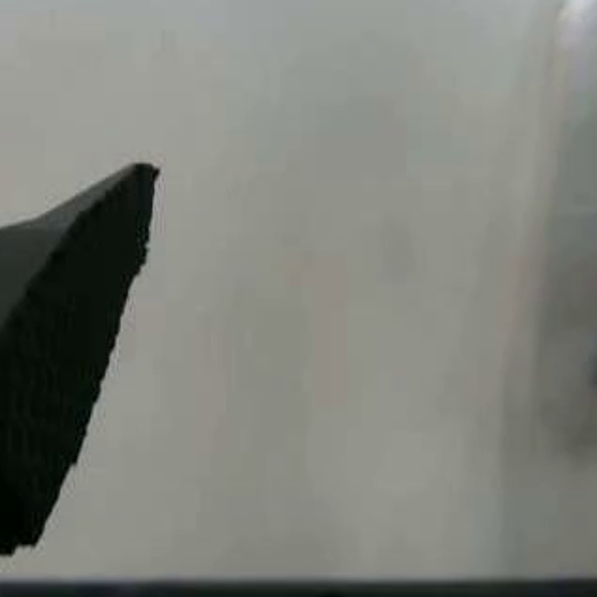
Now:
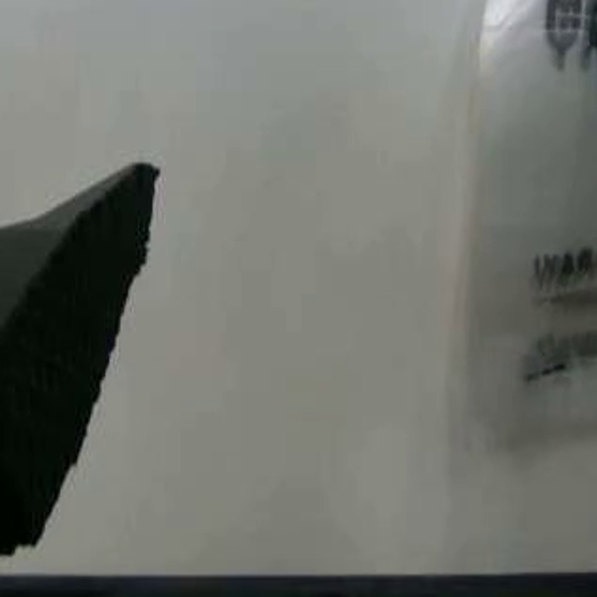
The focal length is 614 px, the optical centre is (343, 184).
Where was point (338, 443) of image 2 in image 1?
[385, 444]
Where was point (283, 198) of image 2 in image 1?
[335, 180]
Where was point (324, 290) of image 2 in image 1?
[377, 281]
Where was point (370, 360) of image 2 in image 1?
[423, 356]
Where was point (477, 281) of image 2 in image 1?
[551, 275]
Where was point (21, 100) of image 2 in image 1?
[42, 66]
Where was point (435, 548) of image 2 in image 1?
[485, 553]
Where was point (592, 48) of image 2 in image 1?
out of view
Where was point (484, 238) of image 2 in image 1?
[562, 228]
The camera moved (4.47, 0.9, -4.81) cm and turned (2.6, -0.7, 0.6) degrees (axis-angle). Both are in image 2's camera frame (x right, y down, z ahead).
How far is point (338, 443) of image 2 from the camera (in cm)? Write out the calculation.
Match in image 1: (385, 444)
Lens distortion: small, but non-square pixels can throw off triangulation
Estimated depth ≈ 52.1 cm
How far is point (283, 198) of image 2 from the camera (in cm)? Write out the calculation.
Match in image 1: (335, 180)
Lens distortion: small
Corrected for the turn = (335, 180) rotated by (-2.6, 0.7, -0.6) degrees = (343, 208)
Shift in x = 343 - 283 = 60 px
Pixels from centre = 343 - 343 = 0 px
Depth = (focal length * move right - pixels from centre * move ahead) / shift = (614 * 4.47 - 0 * (-4.81)) / 60 = (2744.58 - 0) / 60 = 2744.58 / 60 = 45.7 cm
